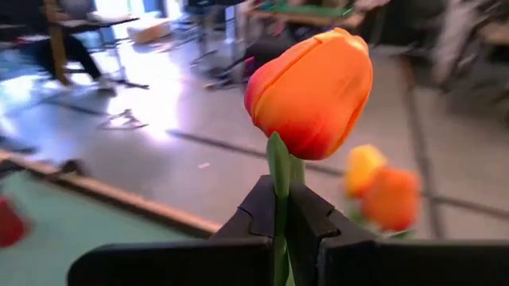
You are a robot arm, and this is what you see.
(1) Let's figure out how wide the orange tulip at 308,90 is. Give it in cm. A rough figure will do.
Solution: Somewhere near 4 cm.
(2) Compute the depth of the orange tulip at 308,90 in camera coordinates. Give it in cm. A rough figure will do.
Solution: 10 cm, roughly.
